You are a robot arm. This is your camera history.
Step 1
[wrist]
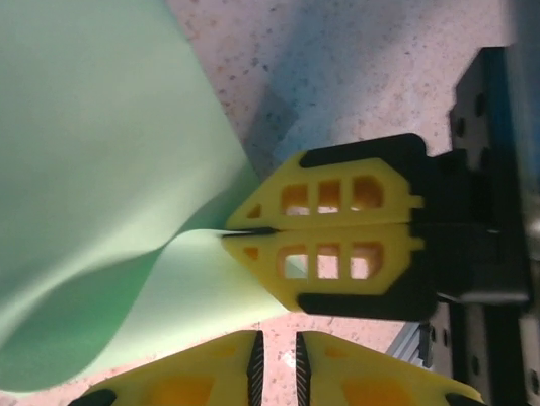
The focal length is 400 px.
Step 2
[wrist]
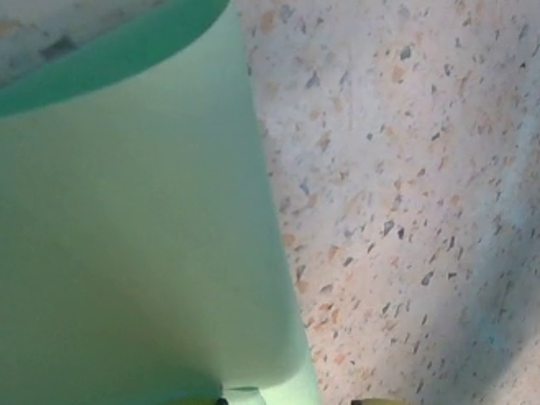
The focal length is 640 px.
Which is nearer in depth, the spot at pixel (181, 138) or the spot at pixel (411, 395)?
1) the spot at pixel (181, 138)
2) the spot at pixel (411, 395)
1
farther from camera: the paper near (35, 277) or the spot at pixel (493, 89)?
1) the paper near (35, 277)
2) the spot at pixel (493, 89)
2
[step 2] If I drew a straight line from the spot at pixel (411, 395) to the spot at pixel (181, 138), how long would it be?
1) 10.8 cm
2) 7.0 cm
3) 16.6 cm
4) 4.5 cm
1
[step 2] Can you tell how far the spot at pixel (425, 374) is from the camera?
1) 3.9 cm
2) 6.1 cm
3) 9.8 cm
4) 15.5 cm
4
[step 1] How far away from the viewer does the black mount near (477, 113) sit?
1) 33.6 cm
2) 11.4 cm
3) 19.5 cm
2
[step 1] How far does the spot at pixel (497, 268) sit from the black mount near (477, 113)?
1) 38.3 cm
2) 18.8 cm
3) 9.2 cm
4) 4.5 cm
4
